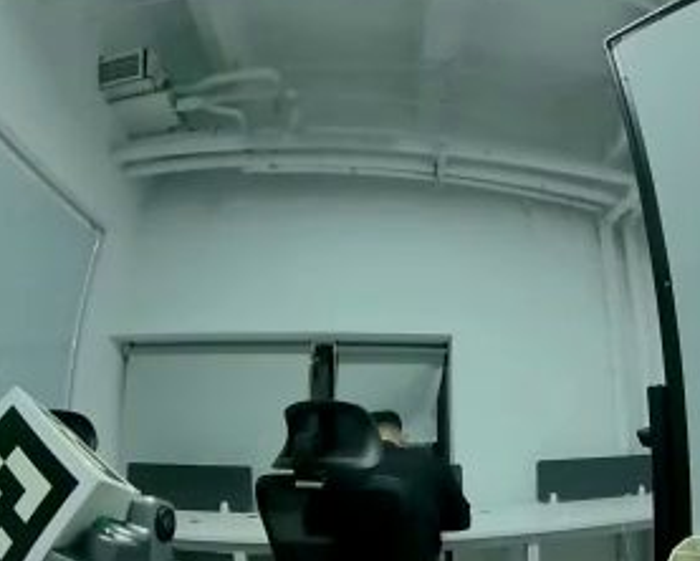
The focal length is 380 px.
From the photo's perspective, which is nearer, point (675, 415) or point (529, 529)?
point (675, 415)

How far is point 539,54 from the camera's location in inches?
92.46

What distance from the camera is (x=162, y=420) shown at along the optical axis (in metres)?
2.446

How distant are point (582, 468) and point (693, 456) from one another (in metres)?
1.987

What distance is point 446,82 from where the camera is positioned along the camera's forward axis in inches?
105.85

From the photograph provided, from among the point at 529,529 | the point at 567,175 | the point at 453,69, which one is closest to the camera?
the point at 529,529

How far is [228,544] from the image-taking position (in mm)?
1399

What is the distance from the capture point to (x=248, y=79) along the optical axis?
260.7cm

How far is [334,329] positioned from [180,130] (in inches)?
72.39

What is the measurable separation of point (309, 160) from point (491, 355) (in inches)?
66.64

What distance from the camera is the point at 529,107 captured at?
8.903 ft

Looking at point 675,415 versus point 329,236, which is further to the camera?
point 329,236

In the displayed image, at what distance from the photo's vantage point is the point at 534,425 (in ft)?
6.535

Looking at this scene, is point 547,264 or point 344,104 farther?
point 344,104

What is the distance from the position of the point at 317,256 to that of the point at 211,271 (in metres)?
0.719

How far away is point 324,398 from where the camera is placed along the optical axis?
7.912 feet

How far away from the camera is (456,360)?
2.248 meters

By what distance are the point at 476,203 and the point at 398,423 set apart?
170.1 centimetres

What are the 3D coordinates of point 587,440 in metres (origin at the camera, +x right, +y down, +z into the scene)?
(1.432, 0.954, 1.889)

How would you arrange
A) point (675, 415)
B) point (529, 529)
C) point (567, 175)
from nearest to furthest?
point (675, 415) < point (529, 529) < point (567, 175)

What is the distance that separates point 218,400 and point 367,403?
94.7 centimetres

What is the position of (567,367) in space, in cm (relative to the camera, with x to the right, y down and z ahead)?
(135.7, 50.9, 211.6)

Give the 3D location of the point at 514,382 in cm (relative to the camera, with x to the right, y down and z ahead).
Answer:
(98.0, 60.1, 212.7)
